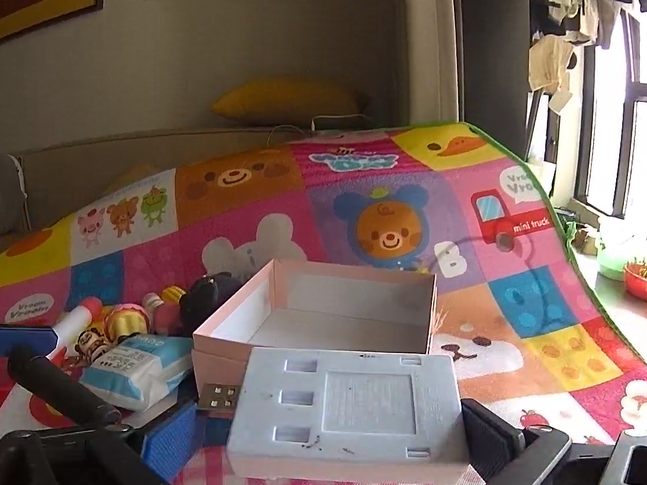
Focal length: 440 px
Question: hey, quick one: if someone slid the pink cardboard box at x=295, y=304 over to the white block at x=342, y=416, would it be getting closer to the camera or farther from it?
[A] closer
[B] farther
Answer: [A] closer

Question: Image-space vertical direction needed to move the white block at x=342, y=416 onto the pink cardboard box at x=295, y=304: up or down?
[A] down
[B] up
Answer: [B] up

